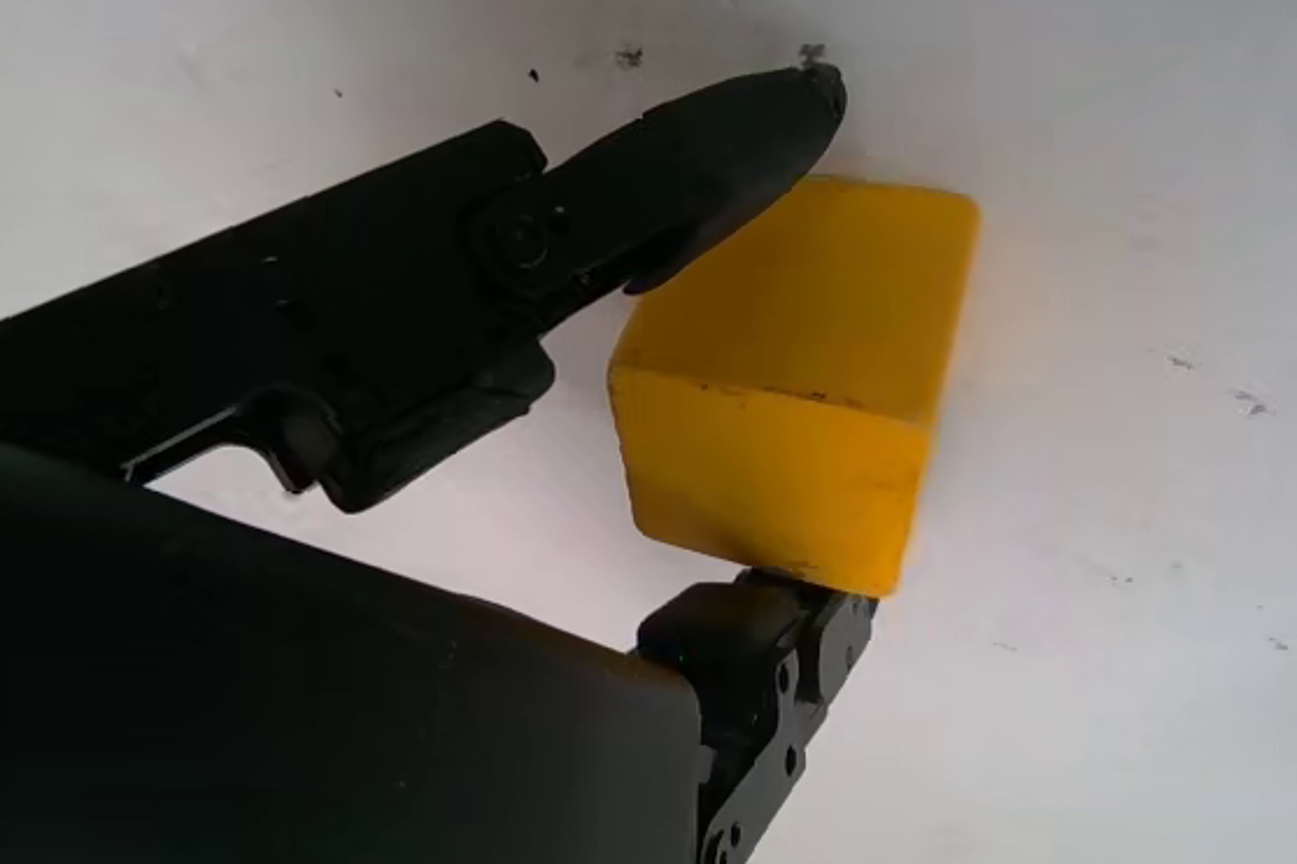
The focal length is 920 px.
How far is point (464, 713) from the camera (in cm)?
6.9
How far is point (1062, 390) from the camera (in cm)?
16.8
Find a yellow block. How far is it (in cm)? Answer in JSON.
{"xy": [774, 373], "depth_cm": 12.6}
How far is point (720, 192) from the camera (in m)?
0.101
